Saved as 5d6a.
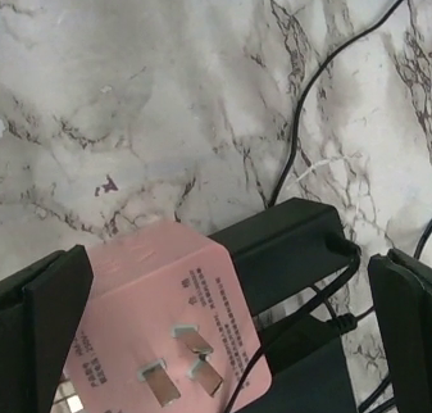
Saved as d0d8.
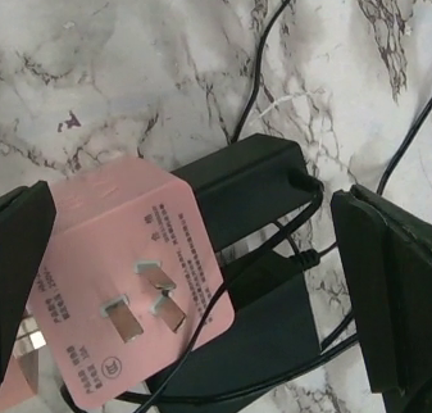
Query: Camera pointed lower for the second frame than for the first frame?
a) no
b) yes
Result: b
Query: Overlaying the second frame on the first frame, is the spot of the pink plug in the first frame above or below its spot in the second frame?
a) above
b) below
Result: b
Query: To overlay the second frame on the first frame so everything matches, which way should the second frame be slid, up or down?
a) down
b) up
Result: a
